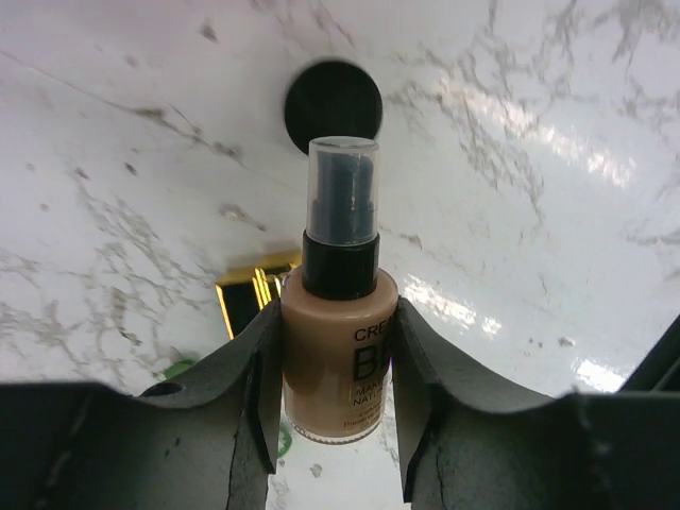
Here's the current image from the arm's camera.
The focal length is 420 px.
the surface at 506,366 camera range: 9.9 inches
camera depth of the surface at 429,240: 9.2 inches
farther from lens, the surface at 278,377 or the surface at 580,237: The surface at 580,237
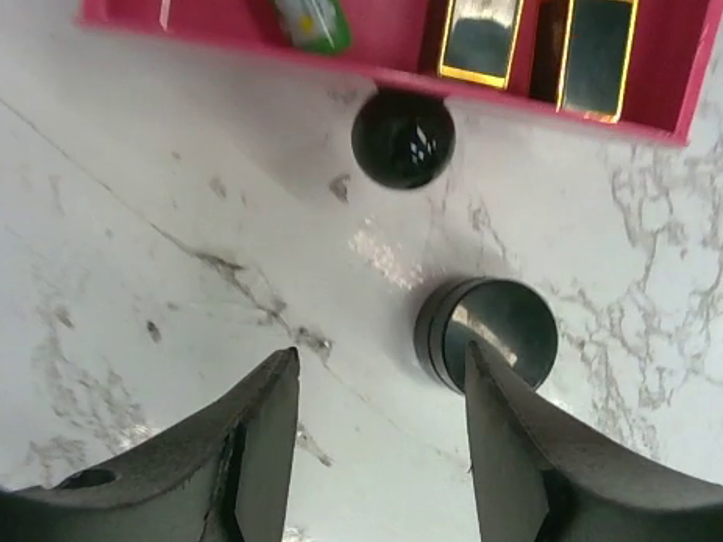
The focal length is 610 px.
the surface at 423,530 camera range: 9.5 inches
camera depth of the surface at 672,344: 10.5 inches
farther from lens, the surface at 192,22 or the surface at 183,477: The surface at 192,22
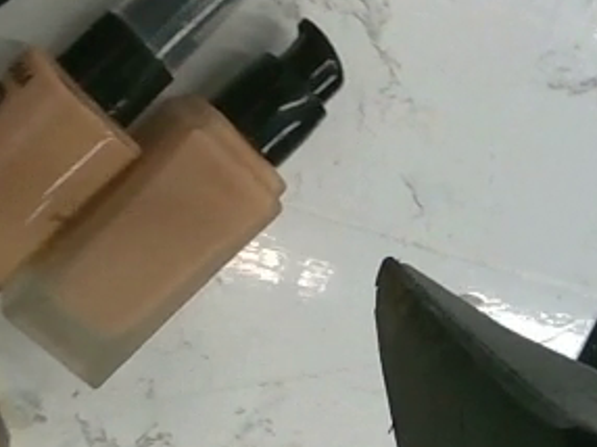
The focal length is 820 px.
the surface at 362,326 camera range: 10.0 inches
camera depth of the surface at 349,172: 9.2 inches
